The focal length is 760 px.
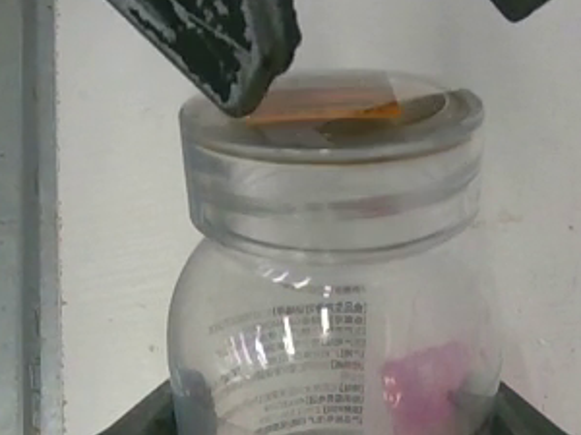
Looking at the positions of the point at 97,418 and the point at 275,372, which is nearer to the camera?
the point at 275,372

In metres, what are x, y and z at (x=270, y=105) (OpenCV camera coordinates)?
(-0.002, -0.014, 0.100)

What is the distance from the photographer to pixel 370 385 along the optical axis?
0.099m

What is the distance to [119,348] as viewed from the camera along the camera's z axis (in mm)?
329

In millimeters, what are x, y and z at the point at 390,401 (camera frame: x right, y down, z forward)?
(13, 25, 99)

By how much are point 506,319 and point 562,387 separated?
36 mm

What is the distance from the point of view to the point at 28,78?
39.3cm

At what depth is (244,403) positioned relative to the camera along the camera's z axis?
0.336 ft

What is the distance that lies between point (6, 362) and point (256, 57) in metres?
0.294

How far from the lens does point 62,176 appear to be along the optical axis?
36.5cm

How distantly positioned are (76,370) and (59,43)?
0.548ft

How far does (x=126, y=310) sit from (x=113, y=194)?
5.7 cm

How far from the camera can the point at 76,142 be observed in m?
0.371

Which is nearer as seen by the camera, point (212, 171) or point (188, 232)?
point (212, 171)

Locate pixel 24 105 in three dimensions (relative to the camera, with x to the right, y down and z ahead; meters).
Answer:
(-0.130, -0.054, 0.387)

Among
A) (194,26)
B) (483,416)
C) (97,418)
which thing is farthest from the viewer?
(97,418)

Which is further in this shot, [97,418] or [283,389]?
[97,418]

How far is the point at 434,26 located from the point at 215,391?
299 millimetres

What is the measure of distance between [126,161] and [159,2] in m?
0.282

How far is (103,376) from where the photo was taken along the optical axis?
325mm

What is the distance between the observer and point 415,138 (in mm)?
89

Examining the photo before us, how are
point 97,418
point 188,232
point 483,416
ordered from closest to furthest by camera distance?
point 483,416 → point 97,418 → point 188,232

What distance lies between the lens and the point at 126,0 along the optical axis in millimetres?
90
